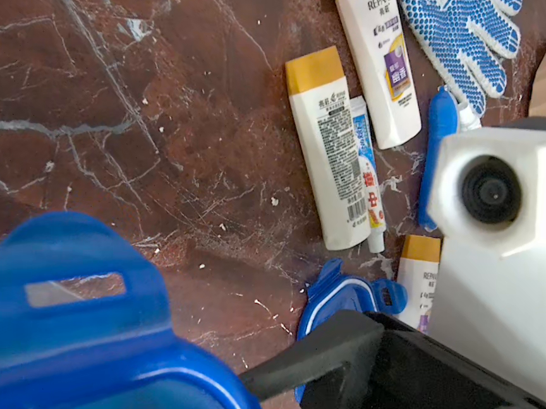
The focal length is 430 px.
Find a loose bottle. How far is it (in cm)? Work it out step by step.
Location: (375, 41)
Opposite edges: (352, 53), (404, 41)
Span in pixels = √((404 − 352)² + (53 − 41)²) = 53 px
True span ≈ 3.7 cm
Distance = focal length × true span / span in pixels = 430 × 3.7 / 53 = 30.0 cm
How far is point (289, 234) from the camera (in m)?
0.289
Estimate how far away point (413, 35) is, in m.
0.332
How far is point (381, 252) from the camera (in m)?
0.345
